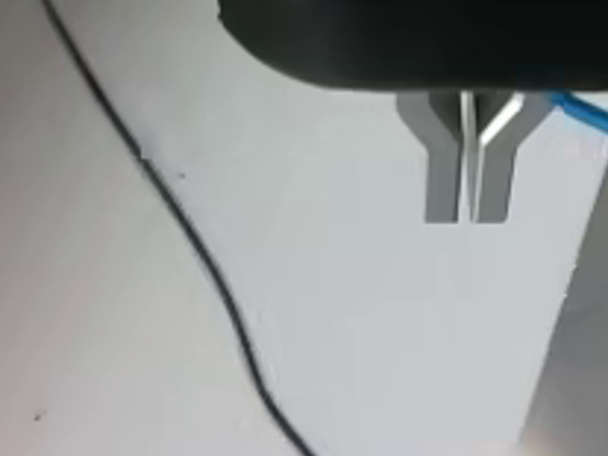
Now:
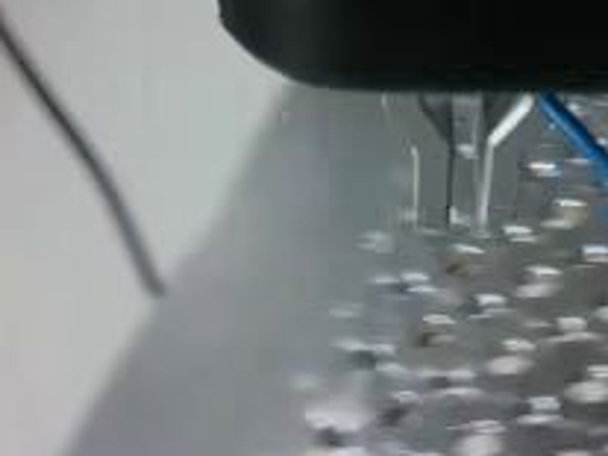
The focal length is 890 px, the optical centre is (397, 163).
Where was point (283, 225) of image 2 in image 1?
out of view
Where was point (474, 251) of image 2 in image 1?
out of view
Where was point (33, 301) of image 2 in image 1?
out of view
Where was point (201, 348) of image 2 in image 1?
out of view
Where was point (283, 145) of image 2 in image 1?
out of view
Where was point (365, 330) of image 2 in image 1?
out of view
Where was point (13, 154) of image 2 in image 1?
out of view
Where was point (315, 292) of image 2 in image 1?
out of view
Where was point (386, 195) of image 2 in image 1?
out of view
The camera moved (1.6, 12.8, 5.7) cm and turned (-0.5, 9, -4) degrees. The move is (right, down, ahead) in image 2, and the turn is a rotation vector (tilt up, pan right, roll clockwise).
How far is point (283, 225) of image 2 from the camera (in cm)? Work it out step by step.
Same point in image 1: out of view, so can't triangulate
Estimated depth ≈ 24.1 cm
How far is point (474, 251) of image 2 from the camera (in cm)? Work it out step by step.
Same point in image 1: out of view, so can't triangulate
Estimated depth ≈ 22.5 cm
